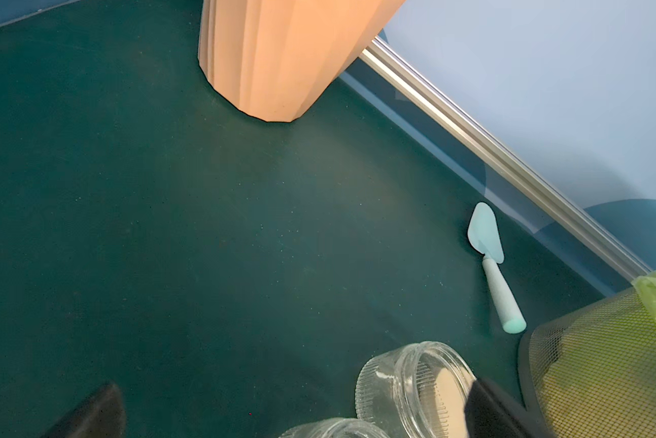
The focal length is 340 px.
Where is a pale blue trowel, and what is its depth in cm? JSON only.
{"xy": [484, 236], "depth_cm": 48.9}
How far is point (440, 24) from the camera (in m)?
0.47
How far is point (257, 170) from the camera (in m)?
0.35
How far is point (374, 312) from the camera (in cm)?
33.1
